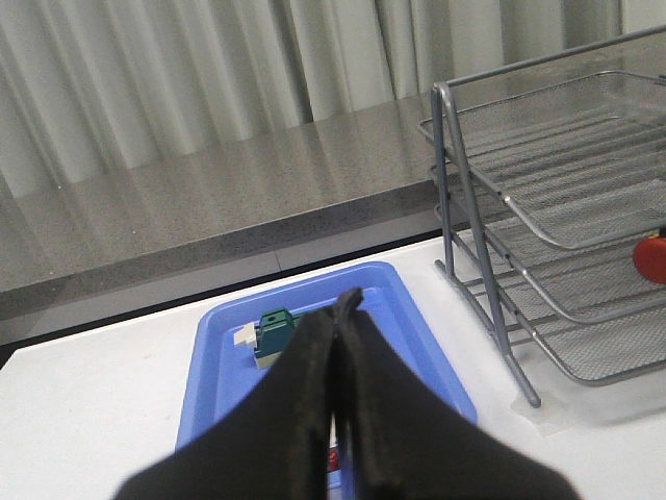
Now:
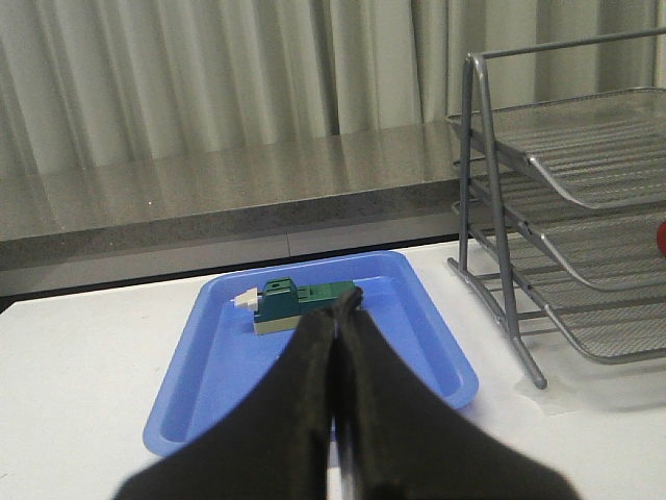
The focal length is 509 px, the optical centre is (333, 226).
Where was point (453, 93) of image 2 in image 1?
[423, 66]
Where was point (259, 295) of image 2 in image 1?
[257, 329]
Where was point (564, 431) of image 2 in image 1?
[559, 453]
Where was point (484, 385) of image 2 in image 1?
[480, 407]
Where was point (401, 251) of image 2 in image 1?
[389, 257]
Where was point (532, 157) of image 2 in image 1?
[506, 195]
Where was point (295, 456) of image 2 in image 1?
on the gripper
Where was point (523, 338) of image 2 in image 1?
[514, 349]
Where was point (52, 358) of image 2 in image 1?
[65, 414]
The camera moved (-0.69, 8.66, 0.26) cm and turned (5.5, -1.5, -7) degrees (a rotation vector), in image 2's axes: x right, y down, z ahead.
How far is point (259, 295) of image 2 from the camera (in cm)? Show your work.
Same point in image 1: (257, 329)
Lens distortion: small
Corrected for the turn = (257, 329) rotated by (-5.5, 1.5, 7) degrees = (254, 371)
Parallax in y = 371 − 295 = 76 px
Pixels from centre = 371 − 226 = 145 px
Depth = (focal length × move down − pixels from centre × move ahead) ÷ parallax = (509 × 8.66 − 145 × 0.26) ÷ 76 = (4407.94 − 37.7) ÷ 76 = 4370.24 ÷ 76 = 57.5 cm
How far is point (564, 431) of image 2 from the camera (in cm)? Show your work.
Same point in image 1: (559, 453)
Lens distortion: small
Corrected for the turn = (559, 453) rotated by (-5.5, 1.5, 7) degrees = (553, 547)
Parallax in y = 547 − 431 = 116 px
Pixels from centre = 547 − 226 = 321 px
Depth = (focal length × move down − pixels from centre × move ahead) ÷ parallax = (509 × 8.66 − 321 × 0.26) ÷ 116 = (4407.94 − 83.46) ÷ 116 = 4324.48 ÷ 116 = 37.3 cm
